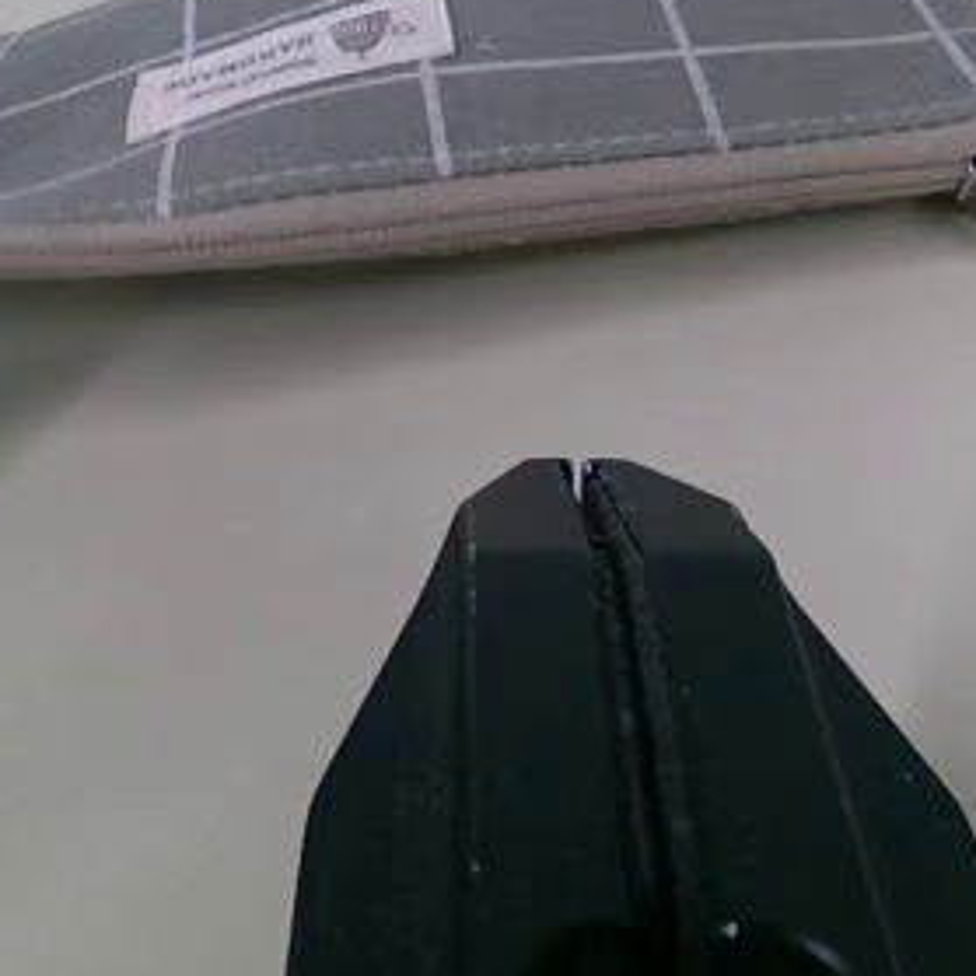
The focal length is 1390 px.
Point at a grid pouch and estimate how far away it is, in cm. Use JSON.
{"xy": [694, 36], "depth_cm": 21.7}
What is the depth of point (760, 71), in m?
0.208
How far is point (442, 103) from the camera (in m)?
0.210
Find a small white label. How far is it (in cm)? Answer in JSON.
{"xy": [397, 29], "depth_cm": 23.1}
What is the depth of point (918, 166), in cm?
19.6
